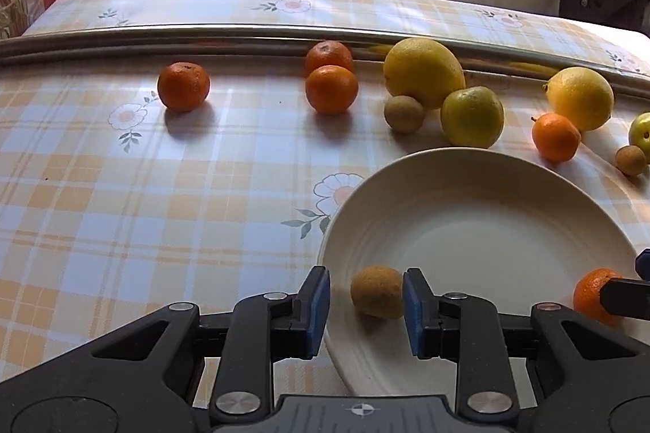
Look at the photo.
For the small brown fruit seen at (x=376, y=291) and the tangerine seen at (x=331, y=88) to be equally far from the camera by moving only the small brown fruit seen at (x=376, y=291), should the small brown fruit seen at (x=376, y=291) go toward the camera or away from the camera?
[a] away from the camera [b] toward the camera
a
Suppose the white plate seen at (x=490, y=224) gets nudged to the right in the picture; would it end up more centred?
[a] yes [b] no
b
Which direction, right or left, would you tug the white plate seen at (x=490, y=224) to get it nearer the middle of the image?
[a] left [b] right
a
